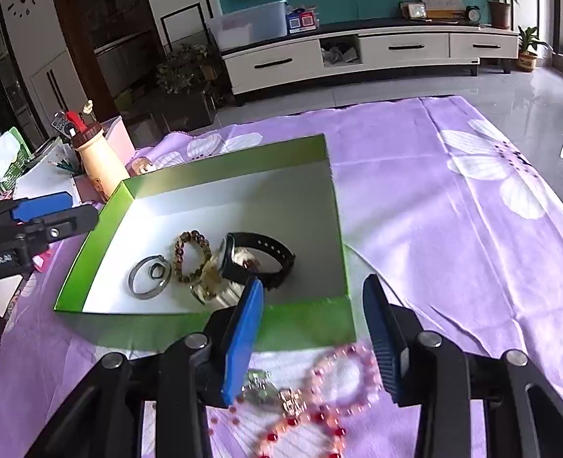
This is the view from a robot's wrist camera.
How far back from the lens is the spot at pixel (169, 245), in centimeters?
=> 35.8 centimeters
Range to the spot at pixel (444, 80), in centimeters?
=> 157.7 centimeters
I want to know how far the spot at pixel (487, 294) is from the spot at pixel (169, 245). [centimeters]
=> 35.1 centimeters
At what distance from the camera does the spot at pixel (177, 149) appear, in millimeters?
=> 564 millimeters
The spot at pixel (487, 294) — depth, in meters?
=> 0.209 meters
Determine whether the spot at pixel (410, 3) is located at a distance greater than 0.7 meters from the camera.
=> Yep
